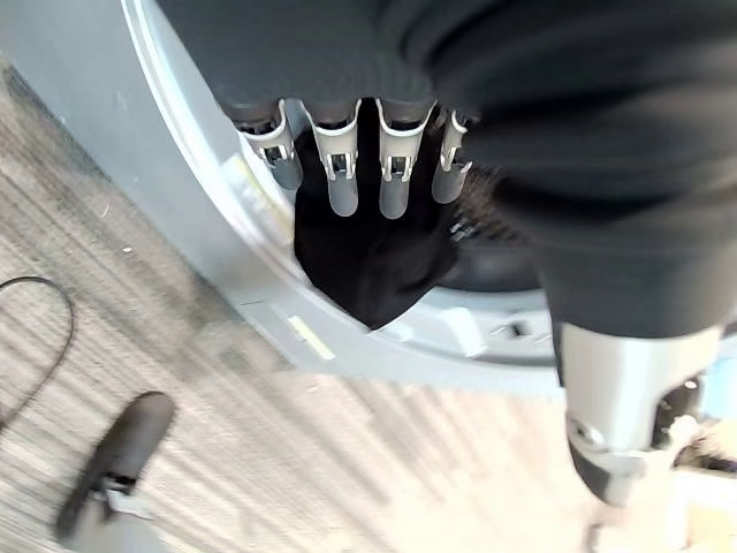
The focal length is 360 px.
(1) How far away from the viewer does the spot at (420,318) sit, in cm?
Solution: The depth is 32.5 centimeters.
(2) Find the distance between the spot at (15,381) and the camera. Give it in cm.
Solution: Around 38.7 centimeters.
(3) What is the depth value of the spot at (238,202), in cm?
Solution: 32.9 centimeters, roughly.
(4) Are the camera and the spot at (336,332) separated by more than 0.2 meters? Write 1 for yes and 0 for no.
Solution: 1
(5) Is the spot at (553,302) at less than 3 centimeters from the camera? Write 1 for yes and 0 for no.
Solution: 0
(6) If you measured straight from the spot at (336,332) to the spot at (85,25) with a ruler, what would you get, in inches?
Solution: Estimated: 13.0 inches.
